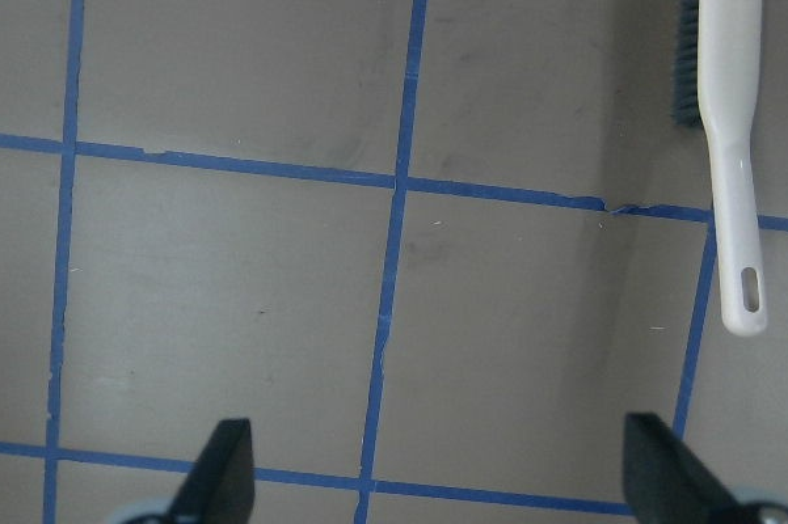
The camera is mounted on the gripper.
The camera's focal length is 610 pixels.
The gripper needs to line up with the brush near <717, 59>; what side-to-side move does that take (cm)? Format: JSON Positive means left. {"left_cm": -20.0}
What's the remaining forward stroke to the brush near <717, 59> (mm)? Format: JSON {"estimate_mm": 243}
